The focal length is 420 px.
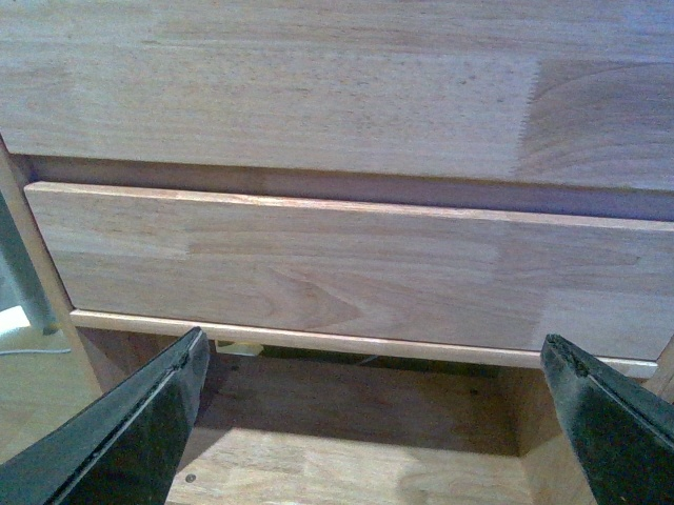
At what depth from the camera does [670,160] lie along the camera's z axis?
9.97 inches

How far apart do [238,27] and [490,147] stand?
165 millimetres

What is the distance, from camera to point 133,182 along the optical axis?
0.31m

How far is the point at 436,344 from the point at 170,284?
0.23 meters

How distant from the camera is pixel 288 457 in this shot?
0.58 metres

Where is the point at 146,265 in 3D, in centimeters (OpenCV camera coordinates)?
(-15.5, 0.6, 34.2)

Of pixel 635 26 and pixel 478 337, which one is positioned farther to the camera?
pixel 478 337

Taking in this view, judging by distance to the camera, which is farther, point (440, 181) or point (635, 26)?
point (440, 181)

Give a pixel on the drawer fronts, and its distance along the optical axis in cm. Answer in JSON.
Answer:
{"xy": [317, 264], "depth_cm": 32.4}

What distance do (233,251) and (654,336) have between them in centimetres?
33.7

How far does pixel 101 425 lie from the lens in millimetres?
68

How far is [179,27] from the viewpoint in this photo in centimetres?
23.9

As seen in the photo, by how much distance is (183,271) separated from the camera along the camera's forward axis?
34.2 centimetres

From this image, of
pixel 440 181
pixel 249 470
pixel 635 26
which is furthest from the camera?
pixel 249 470

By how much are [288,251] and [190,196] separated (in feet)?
0.27

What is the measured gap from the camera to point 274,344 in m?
0.37

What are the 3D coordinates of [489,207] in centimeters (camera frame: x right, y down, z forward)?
(10.6, -3.5, 29.3)

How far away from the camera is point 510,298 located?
12.66 inches
